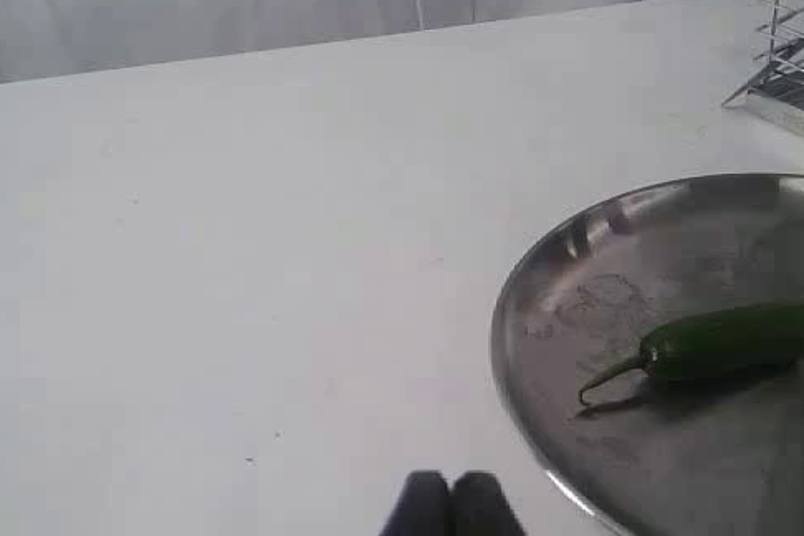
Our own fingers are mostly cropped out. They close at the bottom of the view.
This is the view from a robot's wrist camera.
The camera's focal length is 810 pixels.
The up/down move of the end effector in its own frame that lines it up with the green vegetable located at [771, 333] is 5.2 centimeters down.
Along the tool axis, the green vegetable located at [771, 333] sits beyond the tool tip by 20.6 centimeters.
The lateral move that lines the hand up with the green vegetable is 13.2 centimeters to the right.
